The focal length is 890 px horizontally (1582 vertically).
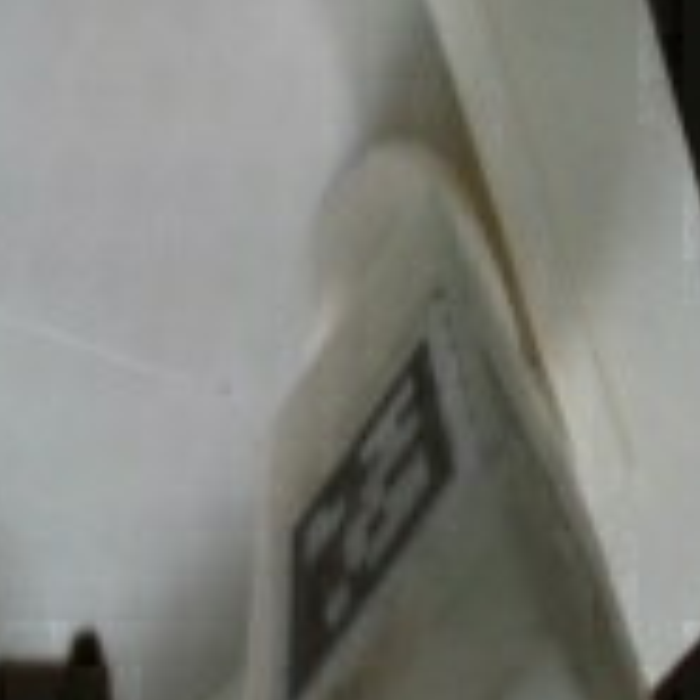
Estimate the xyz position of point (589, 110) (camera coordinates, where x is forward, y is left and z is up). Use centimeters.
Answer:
(12.4, -3.4, 1.9)

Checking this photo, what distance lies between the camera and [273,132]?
14.8 centimetres

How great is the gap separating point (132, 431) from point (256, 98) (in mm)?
39

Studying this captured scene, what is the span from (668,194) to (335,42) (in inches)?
2.15

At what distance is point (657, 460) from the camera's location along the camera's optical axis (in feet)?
0.443

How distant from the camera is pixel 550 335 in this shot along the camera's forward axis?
0.131 m

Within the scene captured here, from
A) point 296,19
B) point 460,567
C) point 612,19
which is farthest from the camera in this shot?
point 296,19

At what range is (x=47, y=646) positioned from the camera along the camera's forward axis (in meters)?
0.163

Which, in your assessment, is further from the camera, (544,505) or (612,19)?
(612,19)

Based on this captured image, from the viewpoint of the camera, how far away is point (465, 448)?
82 mm

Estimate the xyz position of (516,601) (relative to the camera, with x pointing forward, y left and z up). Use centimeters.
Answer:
(6.5, -1.2, -1.0)

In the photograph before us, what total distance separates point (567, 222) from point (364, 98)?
38 mm

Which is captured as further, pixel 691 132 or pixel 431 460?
pixel 691 132

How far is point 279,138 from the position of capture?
0.148 m

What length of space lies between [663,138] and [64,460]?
4.03 inches

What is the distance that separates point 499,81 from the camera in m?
0.123

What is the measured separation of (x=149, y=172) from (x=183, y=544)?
38 millimetres

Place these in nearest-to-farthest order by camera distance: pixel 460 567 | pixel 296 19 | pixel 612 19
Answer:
pixel 460 567 → pixel 612 19 → pixel 296 19

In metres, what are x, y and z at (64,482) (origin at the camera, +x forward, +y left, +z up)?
(0.158, 0.048, -0.012)

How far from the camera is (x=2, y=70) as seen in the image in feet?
0.472

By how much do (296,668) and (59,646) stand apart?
0.298 feet

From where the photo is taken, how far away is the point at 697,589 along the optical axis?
140 millimetres

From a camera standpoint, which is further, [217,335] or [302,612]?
[217,335]
